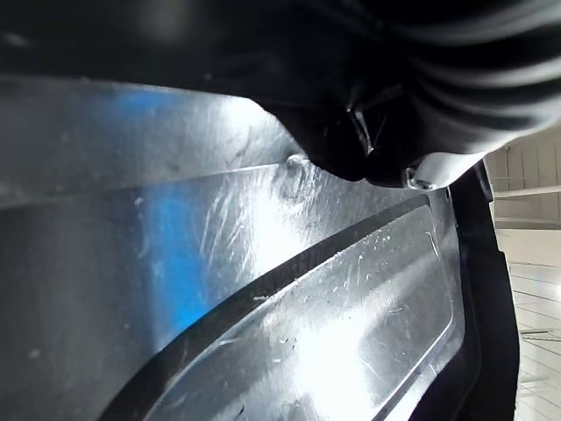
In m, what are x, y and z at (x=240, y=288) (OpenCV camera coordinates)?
(-0.019, 0.027, 0.104)

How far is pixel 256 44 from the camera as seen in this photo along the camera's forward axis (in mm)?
68

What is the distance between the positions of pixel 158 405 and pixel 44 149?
10.1 centimetres

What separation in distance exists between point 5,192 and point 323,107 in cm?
14.5

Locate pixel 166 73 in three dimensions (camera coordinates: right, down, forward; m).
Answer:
(-0.043, -0.051, 0.093)

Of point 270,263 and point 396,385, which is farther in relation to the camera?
point 396,385

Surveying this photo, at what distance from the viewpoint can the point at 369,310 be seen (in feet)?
0.513

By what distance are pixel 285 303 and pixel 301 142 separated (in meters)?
0.079

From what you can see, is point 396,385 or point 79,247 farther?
point 396,385

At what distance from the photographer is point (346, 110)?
17.0 centimetres

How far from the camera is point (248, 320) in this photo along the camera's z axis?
101 millimetres

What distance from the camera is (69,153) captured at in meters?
0.080

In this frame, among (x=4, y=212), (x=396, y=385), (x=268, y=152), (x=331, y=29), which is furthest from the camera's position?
(x=396, y=385)

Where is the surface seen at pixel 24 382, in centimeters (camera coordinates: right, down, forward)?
(-9.1, 5.7, 8.9)

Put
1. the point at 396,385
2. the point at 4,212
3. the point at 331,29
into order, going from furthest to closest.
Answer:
the point at 396,385 > the point at 331,29 > the point at 4,212

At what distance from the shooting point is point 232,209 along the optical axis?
0.107 m

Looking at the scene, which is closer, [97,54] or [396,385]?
[97,54]

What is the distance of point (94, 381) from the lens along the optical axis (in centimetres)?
10.7

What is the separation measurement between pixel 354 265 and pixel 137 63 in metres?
0.137

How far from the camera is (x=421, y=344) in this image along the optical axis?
193mm

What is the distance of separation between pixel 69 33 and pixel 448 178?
6.31 inches

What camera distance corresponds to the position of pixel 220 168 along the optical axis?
10.5cm
